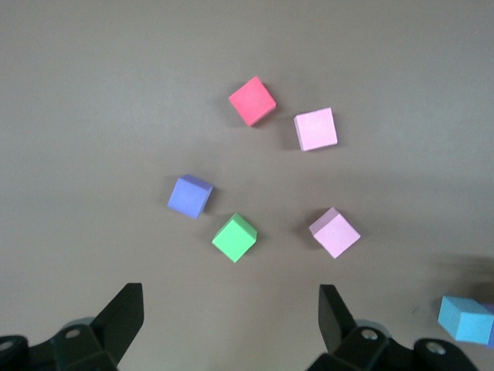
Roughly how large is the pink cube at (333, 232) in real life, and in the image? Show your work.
True size ≈ 7.5 cm
Edges: (320, 217), (347, 248)
Apparent size = √((347 − 320)² + (248 − 217)²) = 41 px
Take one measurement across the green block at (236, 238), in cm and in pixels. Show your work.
True size ≈ 6.2 cm
Edges: (223, 226), (248, 249)
Apparent size = √((248 − 223)² + (249 − 226)²) = 34 px
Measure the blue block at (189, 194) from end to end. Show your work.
True size ≈ 7.1 cm
Edges: (182, 212), (197, 178)
Apparent size = √((197 − 182)² + (212 − 178)²) = 37 px
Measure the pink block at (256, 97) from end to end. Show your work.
True size ≈ 6.4 cm
Edges: (237, 112), (267, 90)
Apparent size = √((267 − 237)² + (112 − 90)²) = 37 px
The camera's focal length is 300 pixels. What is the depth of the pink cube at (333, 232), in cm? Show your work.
Distance from the camera = focal length × true size ÷ apparent size = 300 × 7.5 ÷ 41 = 54.9 cm
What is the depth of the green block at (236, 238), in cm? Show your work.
Distance from the camera = focal length × true size ÷ apparent size = 300 × 6.2 ÷ 34 = 54.7 cm
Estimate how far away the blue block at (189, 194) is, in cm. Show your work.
Distance from the camera = focal length × true size ÷ apparent size = 300 × 7.1 ÷ 37 = 57.6 cm
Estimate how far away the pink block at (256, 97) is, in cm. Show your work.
Distance from the camera = focal length × true size ÷ apparent size = 300 × 6.4 ÷ 37 = 51.9 cm
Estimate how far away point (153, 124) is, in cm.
59.8
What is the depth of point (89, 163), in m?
0.62
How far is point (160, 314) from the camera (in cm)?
66.5
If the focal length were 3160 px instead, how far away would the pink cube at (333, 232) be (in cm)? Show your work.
Distance from the camera = focal length × true size ÷ apparent size = 3160 × 7.5 ÷ 41 = 578.0 cm
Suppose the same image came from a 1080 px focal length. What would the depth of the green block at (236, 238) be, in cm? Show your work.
Distance from the camera = focal length × true size ÷ apparent size = 1080 × 6.2 ÷ 34 = 196.9 cm
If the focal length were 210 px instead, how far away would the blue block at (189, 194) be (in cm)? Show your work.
Distance from the camera = focal length × true size ÷ apparent size = 210 × 7.1 ÷ 37 = 40.3 cm
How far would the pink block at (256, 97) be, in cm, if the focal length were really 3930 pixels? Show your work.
Distance from the camera = focal length × true size ÷ apparent size = 3930 × 6.4 ÷ 37 = 679.8 cm
